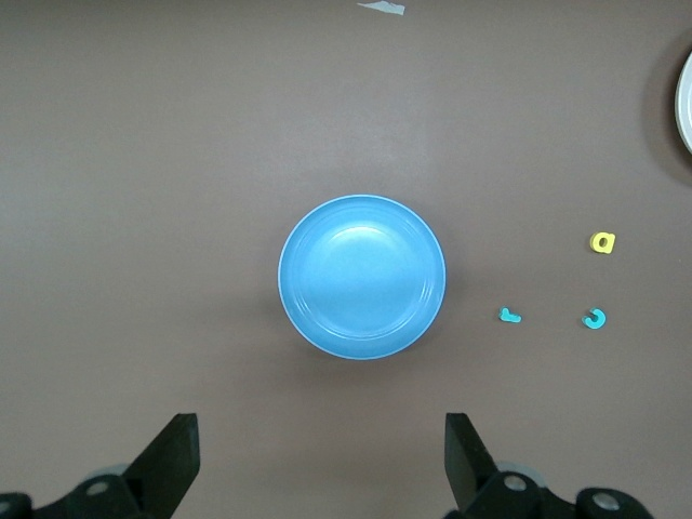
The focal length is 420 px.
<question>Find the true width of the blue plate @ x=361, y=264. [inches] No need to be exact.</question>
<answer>8 in.</answer>
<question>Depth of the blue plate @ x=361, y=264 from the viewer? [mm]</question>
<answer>512 mm.</answer>
